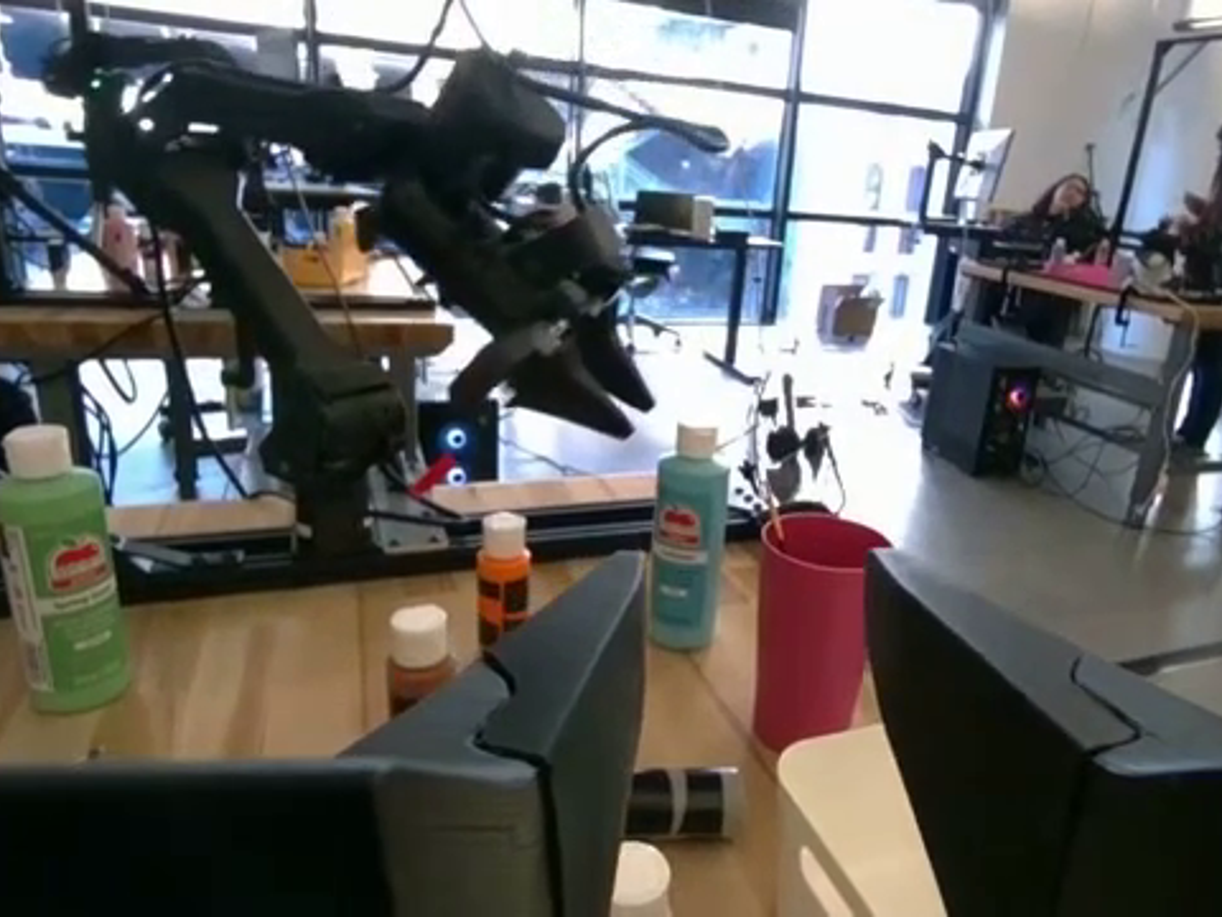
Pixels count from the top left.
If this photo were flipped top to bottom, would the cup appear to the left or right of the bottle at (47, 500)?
right
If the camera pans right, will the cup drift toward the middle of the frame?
yes
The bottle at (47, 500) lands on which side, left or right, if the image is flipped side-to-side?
right
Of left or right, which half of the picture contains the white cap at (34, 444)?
left
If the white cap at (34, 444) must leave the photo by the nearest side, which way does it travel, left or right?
left
